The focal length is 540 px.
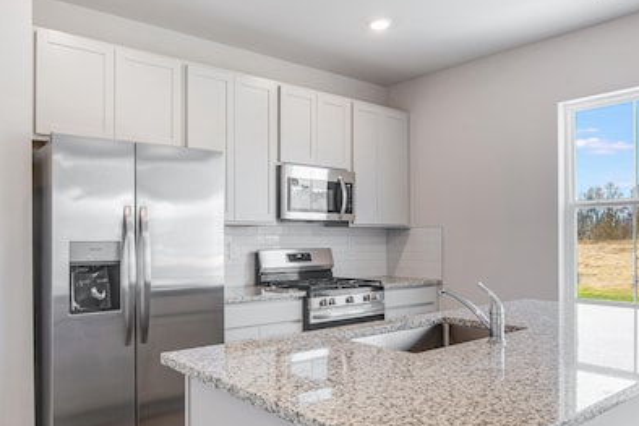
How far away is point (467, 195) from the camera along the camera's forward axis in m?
4.39

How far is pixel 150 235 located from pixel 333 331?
3.84 ft

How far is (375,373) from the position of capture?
4.48 feet

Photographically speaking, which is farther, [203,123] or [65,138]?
[203,123]

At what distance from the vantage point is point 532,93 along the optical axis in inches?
160

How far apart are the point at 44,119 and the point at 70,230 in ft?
2.64

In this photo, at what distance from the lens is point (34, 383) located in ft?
7.93

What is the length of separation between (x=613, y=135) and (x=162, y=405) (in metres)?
3.35

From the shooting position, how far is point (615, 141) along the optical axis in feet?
12.4

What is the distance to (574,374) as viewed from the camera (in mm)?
1394

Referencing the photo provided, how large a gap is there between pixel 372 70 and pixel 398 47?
0.54m

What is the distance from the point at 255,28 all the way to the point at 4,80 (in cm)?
176

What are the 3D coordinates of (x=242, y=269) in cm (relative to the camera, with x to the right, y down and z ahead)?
(-58, 43, 399)

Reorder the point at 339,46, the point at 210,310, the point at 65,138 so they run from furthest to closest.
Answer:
the point at 339,46
the point at 210,310
the point at 65,138

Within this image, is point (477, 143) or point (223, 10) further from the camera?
point (477, 143)

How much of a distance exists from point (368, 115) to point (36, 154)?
2.68 metres

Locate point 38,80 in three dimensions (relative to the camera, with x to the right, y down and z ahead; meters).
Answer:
(-1.49, -0.70, 2.81)

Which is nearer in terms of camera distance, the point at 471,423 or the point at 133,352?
the point at 471,423

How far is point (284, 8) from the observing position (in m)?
3.42

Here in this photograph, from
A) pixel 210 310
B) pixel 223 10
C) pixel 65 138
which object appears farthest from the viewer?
pixel 223 10

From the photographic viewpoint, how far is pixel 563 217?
3922mm

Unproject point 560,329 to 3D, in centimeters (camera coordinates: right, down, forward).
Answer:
(90, 45, 207)

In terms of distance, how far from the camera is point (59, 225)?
2347 mm
